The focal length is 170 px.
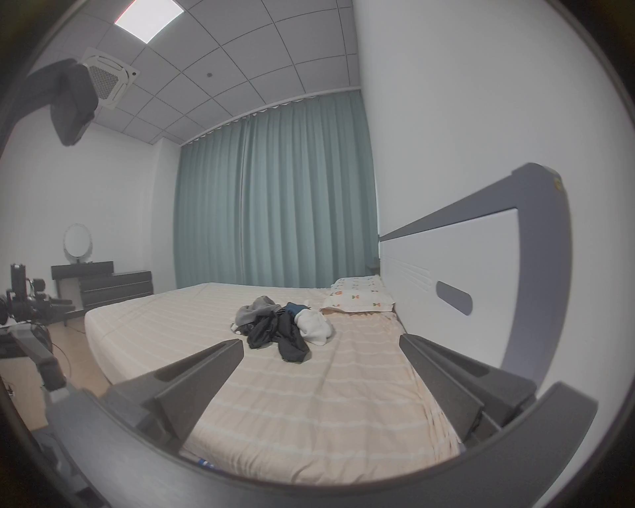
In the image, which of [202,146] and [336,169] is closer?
[336,169]

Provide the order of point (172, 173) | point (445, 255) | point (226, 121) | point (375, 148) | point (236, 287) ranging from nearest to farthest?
1. point (445, 255)
2. point (375, 148)
3. point (236, 287)
4. point (226, 121)
5. point (172, 173)

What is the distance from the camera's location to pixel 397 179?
770 mm

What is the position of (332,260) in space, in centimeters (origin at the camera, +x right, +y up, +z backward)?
(16.8, -6.7, -192.1)

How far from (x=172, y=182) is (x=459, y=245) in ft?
12.64

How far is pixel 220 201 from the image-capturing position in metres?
2.24

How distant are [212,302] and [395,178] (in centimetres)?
145.8

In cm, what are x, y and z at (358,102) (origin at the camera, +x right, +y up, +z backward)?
(52.7, 196.9, -173.1)

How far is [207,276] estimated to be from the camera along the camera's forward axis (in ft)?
7.74

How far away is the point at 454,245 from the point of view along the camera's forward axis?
29.4cm

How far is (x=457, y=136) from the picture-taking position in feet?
0.74

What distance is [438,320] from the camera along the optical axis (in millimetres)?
352

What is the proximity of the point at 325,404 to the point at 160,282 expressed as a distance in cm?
335.2

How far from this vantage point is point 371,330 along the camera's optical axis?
2.353 feet

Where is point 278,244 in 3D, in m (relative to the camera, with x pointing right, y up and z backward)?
(-0.468, 0.120, -2.054)

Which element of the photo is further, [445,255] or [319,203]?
[319,203]

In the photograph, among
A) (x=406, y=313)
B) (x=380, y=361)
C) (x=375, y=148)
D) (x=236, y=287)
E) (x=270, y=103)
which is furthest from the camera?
(x=270, y=103)

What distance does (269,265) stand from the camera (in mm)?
2094

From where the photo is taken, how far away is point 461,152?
229mm

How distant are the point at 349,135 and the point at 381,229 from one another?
1243mm

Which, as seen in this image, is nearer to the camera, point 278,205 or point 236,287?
point 236,287

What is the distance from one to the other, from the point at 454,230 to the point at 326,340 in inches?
22.91

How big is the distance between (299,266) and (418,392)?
1.75 meters
